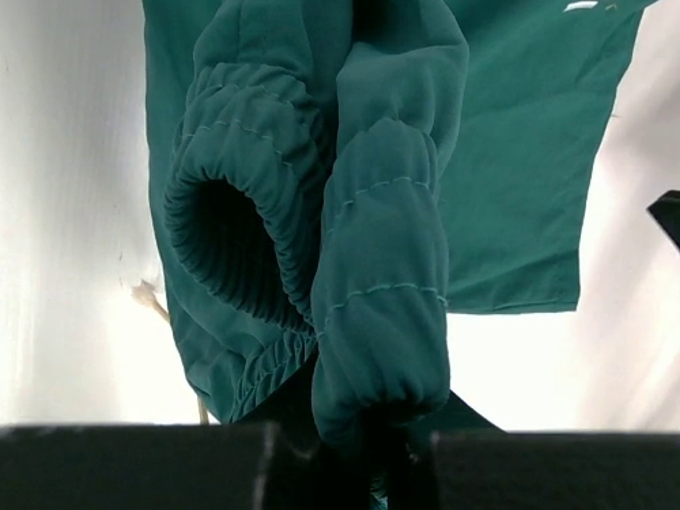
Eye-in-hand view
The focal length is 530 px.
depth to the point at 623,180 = 40.5cm
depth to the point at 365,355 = 7.6cm
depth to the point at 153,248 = 34.1cm
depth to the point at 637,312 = 49.5cm
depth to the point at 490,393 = 50.6cm
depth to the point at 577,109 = 33.2cm
